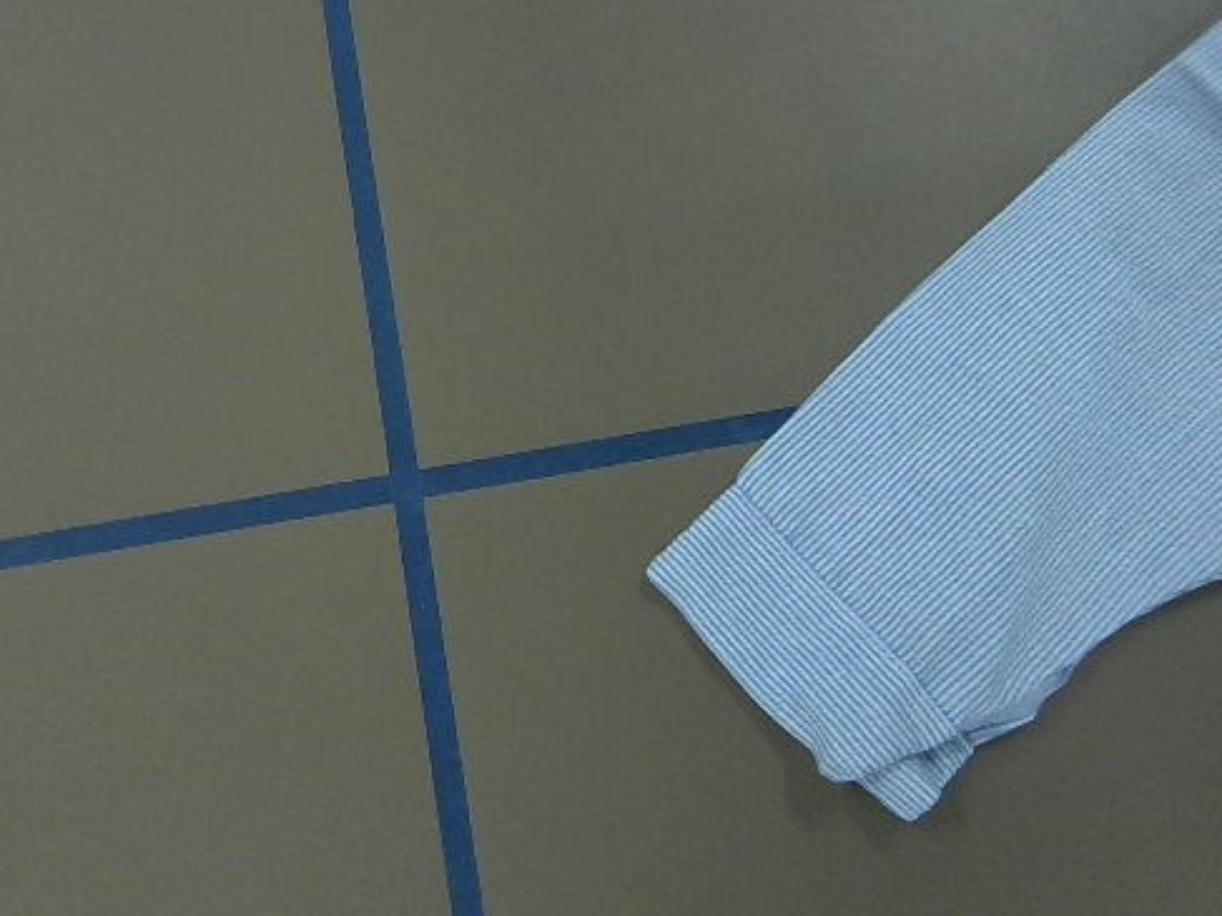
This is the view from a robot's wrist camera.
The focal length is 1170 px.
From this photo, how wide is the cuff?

4 cm

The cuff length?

12 cm

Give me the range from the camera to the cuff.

39 cm

